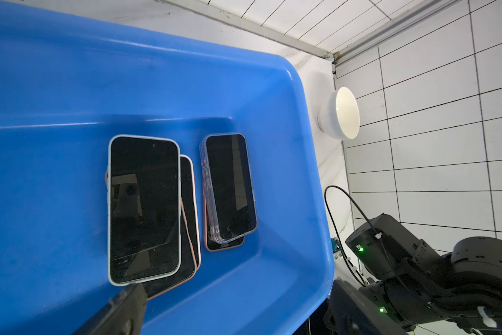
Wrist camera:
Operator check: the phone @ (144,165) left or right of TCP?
Left.
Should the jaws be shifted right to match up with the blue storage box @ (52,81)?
No.
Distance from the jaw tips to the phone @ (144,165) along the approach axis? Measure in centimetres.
14.8 cm.
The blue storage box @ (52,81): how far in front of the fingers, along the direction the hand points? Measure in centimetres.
10.6 cm.
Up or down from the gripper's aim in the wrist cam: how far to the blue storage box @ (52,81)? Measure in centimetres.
8.0 cm up.
